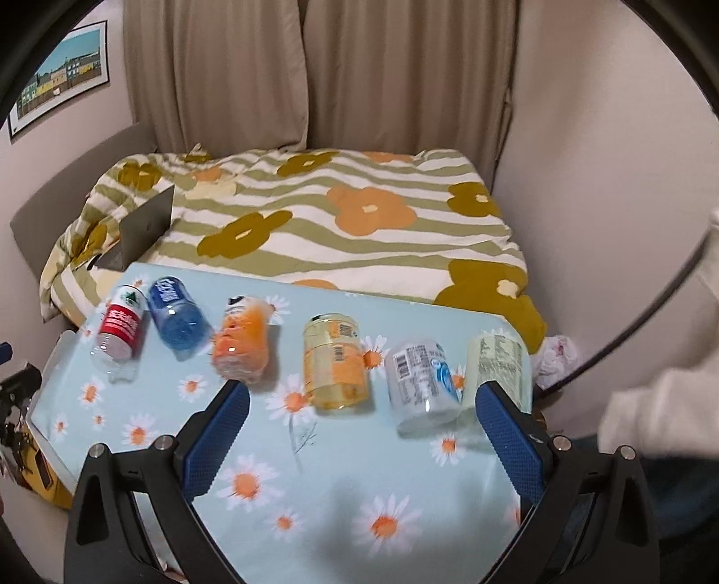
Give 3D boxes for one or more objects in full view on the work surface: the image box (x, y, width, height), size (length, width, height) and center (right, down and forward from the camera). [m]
clear plastic bottle: [384, 338, 78, 96], [0.075, 0.056, 0.060], [0.054, 0.093, 0.245] m
orange bottle: [212, 296, 61, 87], [0.084, 0.056, 0.059], [-0.120, 0.056, 0.277] m

